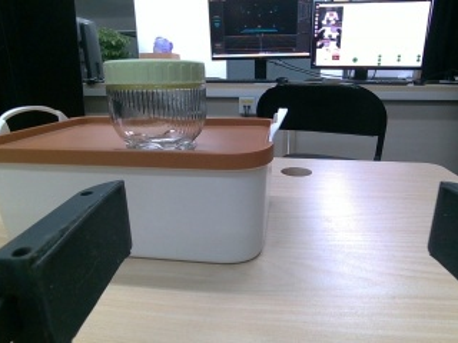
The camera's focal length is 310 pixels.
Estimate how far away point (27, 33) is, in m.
1.325
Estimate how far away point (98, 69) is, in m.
2.029
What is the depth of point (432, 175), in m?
0.489
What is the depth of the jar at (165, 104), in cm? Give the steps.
Real size ~ 7.2 cm
Endpoints: (109, 104), (205, 104)
Apparent size = 205 - 109 = 96 px
Distance from the camera = focal length * real size / apparent size = 310 * 7.2 / 96 = 23.2 cm
